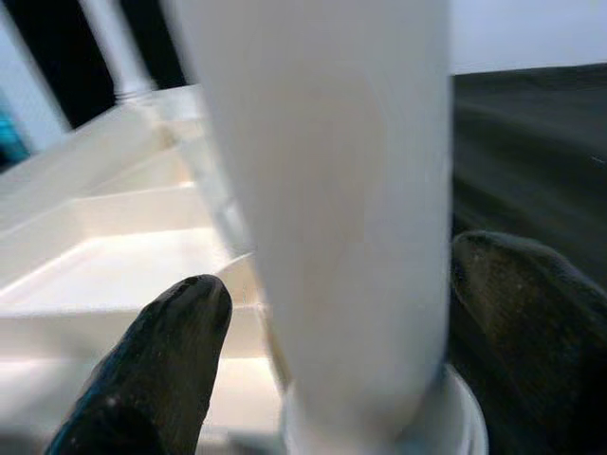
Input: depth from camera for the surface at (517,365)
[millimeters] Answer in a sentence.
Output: The image puts the surface at (517,365) at a depth of 72 mm.
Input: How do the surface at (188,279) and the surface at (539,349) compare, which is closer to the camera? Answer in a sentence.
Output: Between the surface at (188,279) and the surface at (539,349), the one closer to the camera is the surface at (539,349).
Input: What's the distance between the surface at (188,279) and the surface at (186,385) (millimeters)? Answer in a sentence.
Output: The distance from the surface at (188,279) to the surface at (186,385) is 27 mm.
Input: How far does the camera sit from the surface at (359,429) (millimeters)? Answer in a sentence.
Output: The image puts the surface at (359,429) at a depth of 74 mm.
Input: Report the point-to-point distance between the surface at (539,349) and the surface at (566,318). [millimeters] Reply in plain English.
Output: Straight-line distance, the surface at (539,349) to the surface at (566,318): 9 mm.
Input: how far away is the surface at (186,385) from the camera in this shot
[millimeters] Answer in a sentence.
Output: The camera is separated from the surface at (186,385) by 73 mm.
